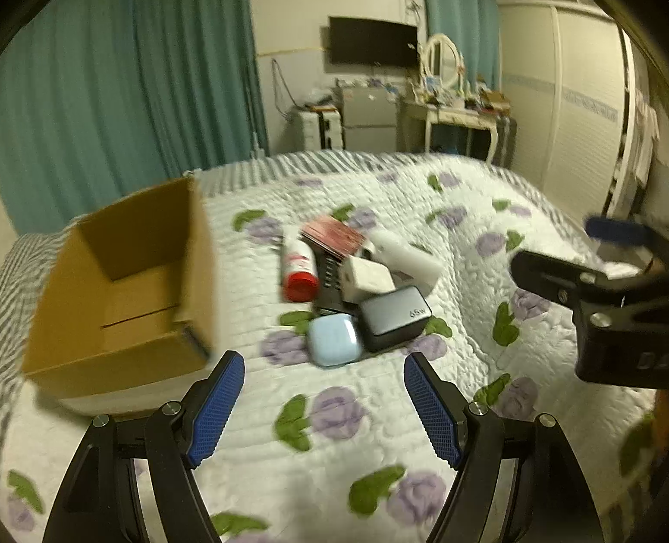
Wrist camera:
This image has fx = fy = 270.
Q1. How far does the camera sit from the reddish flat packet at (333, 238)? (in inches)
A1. 13.0

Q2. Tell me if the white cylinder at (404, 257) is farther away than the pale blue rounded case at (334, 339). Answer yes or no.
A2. Yes.

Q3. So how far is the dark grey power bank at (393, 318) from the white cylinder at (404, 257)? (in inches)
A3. 3.5

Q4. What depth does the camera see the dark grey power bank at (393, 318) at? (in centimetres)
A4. 23.8

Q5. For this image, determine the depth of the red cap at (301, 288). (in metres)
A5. 0.278

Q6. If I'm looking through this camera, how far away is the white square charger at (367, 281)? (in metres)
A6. 0.266

